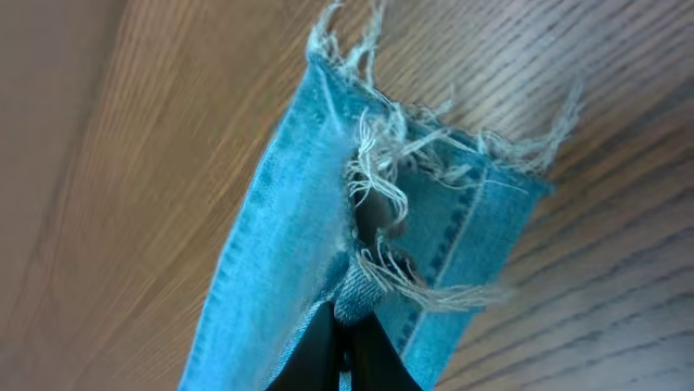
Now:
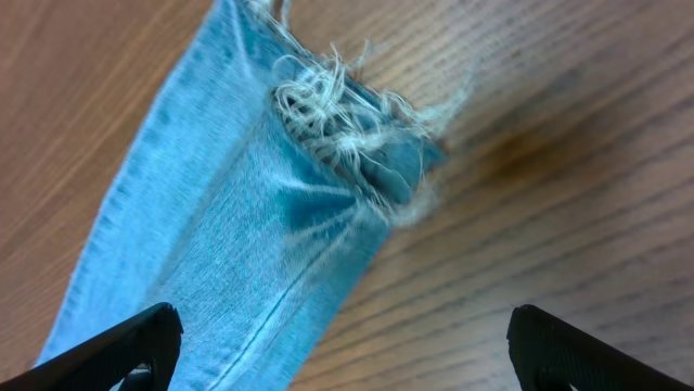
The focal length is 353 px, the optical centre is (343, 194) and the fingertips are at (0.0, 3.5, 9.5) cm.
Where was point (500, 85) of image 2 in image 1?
[607, 103]
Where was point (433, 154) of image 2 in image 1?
[542, 188]
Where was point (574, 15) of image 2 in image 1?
[686, 18]
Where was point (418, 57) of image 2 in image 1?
[508, 89]
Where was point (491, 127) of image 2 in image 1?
[603, 147]
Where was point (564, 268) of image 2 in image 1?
out of view
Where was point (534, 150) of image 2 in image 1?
[657, 165]
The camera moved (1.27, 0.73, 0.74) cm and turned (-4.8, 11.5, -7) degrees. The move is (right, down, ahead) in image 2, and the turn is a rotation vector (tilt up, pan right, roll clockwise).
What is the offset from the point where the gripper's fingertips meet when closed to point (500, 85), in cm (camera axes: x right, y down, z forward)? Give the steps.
In image 1: (607, 103)
Lens distortion: small
Without the rotation = (607, 103) rotated by (4.8, -11.5, 7) degrees = (523, 109)
Disparity in y = 109 - 85 = 24 px
Pixels from centre = 109 - 194 = -85 px
Depth = (focal length × move down - pixels from centre × move ahead) / disparity = (353 × 0.73 - (-85) × 0.74) / 24 = (257.69 - (-62.9)) / 24 = 320.59 / 24 = 13.4 cm
Right of the camera = (x - centre x) × depth / focal length = (500 - 343) × 13.4 / 353 = 6.0 cm
Down from the camera = (y - centre y) × depth / focal length = (85 - 194) × 13.4 / 353 = -4.1 cm
Offset = (right, down, depth) - fingertips = (6.0, -4.1, 13.4) - (0.0, 3.5, 9.5) = (6.0, -7.6, 3.9) cm
Would closing now pinch that exact spot? no
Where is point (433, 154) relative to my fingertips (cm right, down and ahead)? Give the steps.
In image 1: (542, 188)
Lens distortion: small
Without the rotation = (542, 188) rotated by (4.8, -11.5, 7) degrees = (459, 178)
Disparity in x = 459 - 433 = 26 px
Pixels from centre = 459 - 343 = 116 px
Depth = (focal length × move right - pixels from centre × move ahead) / disparity = (353 × 1.27 - 116 × 0.74) / 26 = (448.31 - 85.84) / 26 = 362.47 / 26 = 13.9 cm
Right of the camera = (x - centre x) × depth / focal length = (433 - 343) × 13.9 / 353 = 3.5 cm
Down from the camera = (y - centre y) × depth / focal length = (154 - 194) × 13.9 / 353 = -1.6 cm
Offset = (right, down, depth) - fingertips = (3.5, -1.6, 13.9) - (0.0, 3.5, 9.5) = (3.5, -5.1, 4.4) cm
Would closing now pinch that exact spot? no
